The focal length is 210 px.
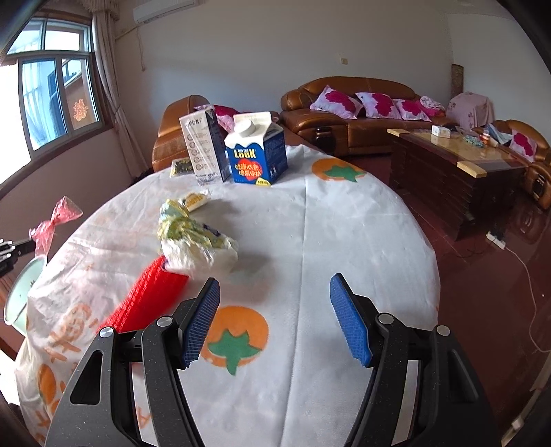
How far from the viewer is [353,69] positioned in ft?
7.19

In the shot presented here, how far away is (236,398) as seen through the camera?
0.313 feet

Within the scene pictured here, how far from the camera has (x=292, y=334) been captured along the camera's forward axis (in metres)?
0.13

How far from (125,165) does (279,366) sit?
2.79 meters

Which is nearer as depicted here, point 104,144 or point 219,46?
point 104,144

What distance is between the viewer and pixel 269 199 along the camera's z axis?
0.29 m

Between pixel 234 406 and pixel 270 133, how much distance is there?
321 mm

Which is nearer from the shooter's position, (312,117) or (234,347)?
(234,347)

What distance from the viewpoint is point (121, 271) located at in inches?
8.25

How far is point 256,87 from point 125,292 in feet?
8.90

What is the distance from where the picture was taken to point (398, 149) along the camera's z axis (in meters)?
1.24

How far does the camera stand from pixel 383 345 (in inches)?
2.28

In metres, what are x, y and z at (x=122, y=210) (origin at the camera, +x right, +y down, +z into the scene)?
(-0.296, -0.030, 0.341)

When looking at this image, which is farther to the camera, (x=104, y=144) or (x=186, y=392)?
(x=104, y=144)

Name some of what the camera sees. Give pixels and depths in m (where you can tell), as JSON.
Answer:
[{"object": "white tablecloth", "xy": [310, 241], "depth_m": 0.204}, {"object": "red net", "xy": [148, 296]}]

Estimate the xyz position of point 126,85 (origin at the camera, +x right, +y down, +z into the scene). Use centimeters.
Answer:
(-184.6, -178.0, 175.6)

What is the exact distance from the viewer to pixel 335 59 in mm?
2101

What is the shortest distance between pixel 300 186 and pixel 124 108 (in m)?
2.90
